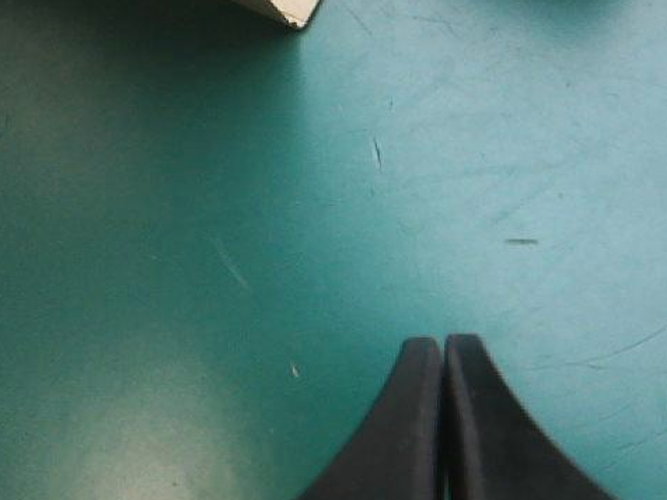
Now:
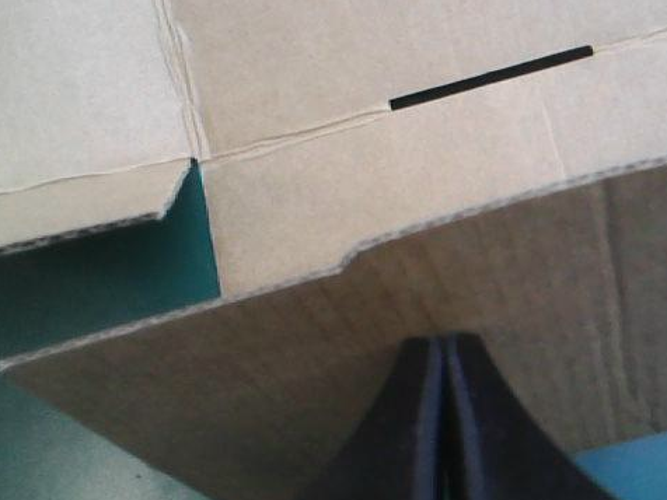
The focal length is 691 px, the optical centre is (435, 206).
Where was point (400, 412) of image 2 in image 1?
on the gripper
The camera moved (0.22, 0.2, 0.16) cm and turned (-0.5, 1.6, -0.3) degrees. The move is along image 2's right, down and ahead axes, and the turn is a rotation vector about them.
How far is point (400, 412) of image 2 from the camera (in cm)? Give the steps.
Match in image 1: it moves with the camera, so can't triangulate
Depth by eye ≈ 9.0 cm
